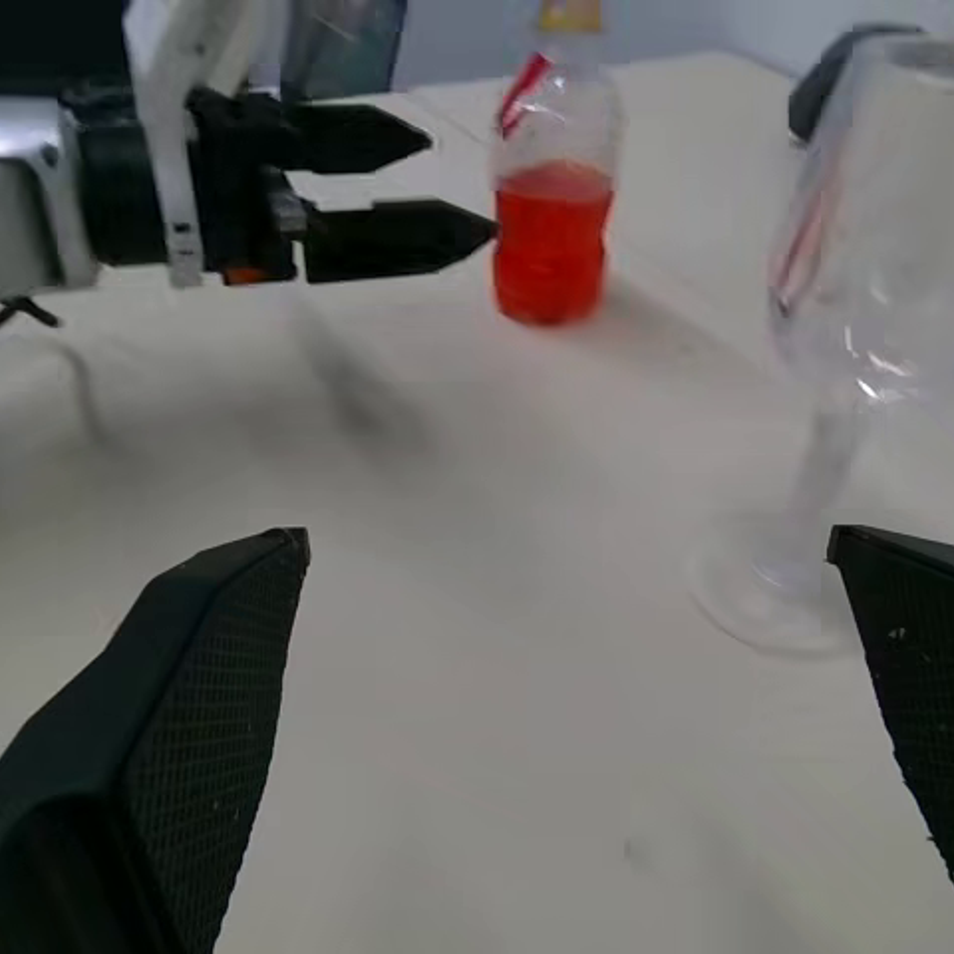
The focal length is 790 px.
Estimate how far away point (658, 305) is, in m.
0.43
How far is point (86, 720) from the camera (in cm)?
6.0
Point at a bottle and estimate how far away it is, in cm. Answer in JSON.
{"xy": [557, 128], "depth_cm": 34.3}
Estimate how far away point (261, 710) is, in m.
0.08
